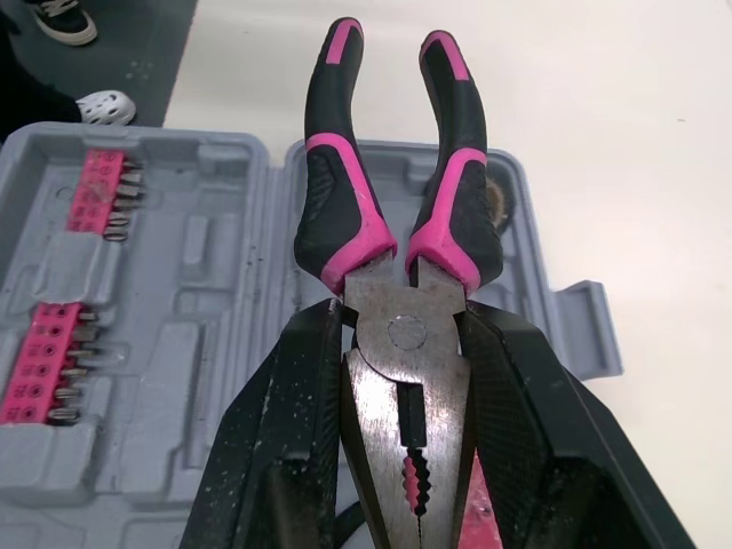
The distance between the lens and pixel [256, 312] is 17.9 cm.
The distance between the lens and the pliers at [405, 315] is 8.9 cm.
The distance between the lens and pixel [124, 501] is 15.4 cm.
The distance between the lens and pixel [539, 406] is 6.0 cm.
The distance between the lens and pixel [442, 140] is 11.4 cm.
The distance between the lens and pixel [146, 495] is 15.4 cm.
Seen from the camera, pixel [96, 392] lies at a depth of 16.7 cm.
